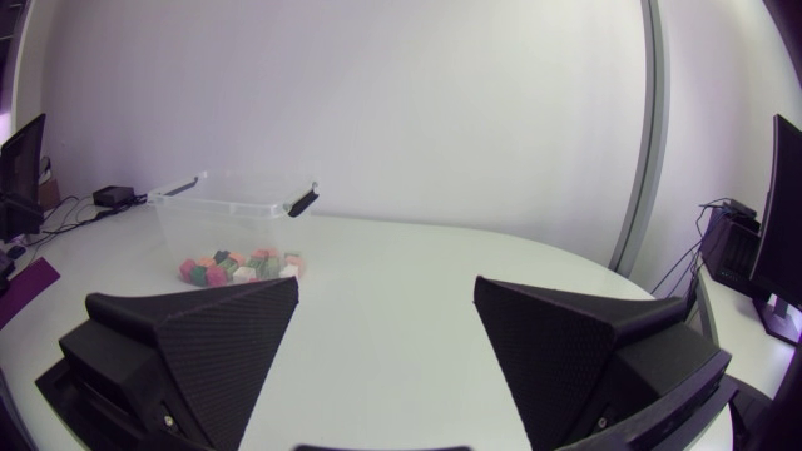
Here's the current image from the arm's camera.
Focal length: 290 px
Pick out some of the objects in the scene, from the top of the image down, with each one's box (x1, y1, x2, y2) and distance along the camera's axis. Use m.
- clear plastic bin: [148, 170, 318, 287], 0.358 m
- colored block: [266, 257, 281, 278], 0.382 m
- colored block: [190, 266, 207, 287], 0.412 m
- colored block: [206, 267, 228, 287], 0.408 m
- colored block: [233, 267, 257, 283], 0.397 m

